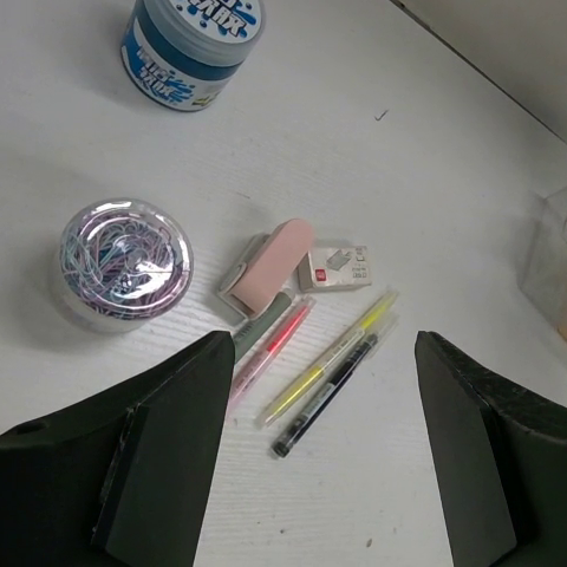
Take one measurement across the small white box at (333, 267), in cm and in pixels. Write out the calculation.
Real size ≈ 3.1 cm
Opposite edges: (333, 247), (335, 290)
Size in pixels = √((335 − 333)² + (290 − 247)²) = 43 px
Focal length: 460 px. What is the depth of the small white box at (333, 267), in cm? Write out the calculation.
Depth = focal length × real size ÷ size in pixels = 460 × 3.1 ÷ 43 = 33.2 cm
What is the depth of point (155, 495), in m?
0.089
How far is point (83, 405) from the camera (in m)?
0.087
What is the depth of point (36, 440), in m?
0.065
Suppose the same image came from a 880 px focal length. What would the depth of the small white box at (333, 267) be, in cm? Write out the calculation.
Depth = focal length × real size ÷ size in pixels = 880 × 3.1 ÷ 43 = 63.4 cm
